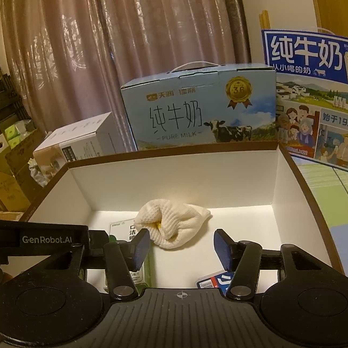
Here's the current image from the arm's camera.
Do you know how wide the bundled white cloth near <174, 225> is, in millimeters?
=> around 83 millimeters
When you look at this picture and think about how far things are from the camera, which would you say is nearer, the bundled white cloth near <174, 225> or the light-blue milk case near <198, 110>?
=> the bundled white cloth
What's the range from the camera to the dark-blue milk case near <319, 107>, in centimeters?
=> around 30.6 centimeters
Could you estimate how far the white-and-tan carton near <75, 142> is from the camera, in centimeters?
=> around 35.9 centimeters
